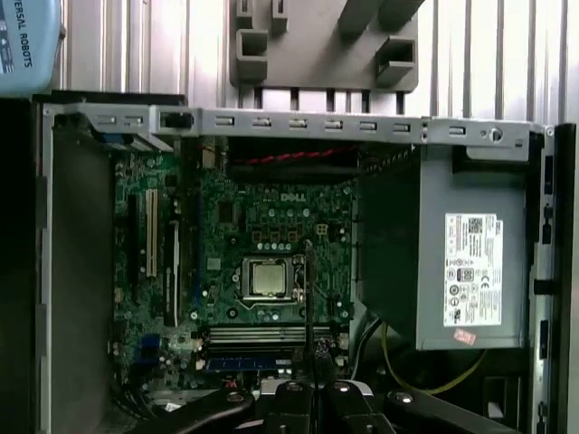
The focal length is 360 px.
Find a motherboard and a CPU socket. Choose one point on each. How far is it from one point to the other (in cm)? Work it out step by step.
Motherboard: pixel (218, 262), depth ~ 37.2 cm
CPU socket: pixel (266, 275), depth ~ 37.2 cm
Difference across the image ~ 5.1 cm
Depth difference = 37.2 - 37.2 = 0.0 cm
Total distance = sqrt(difference across the image**2 + depth difference**2) = sqrt(5.1**2 + 0.0**2) = 5.1 cm
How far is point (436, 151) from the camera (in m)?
0.243
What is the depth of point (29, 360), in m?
0.209
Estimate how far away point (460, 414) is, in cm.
9.9
